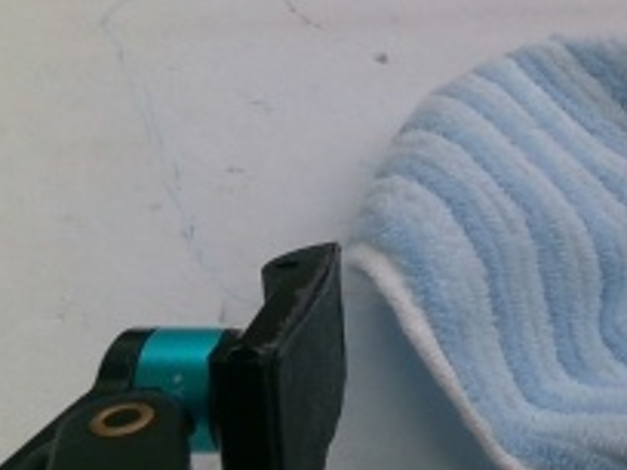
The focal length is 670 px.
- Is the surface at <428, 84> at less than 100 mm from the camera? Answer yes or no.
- no
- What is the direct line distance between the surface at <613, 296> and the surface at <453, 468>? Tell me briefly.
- Best guess: 59 mm.
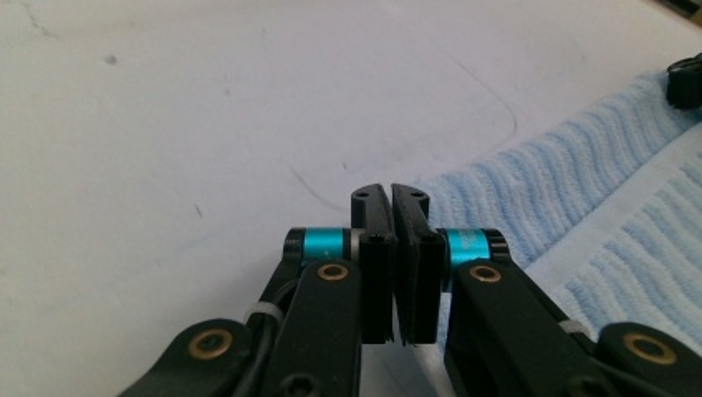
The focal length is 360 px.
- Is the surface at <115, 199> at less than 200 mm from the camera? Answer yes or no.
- yes
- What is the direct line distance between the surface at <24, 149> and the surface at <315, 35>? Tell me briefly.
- Best guess: 158 mm.
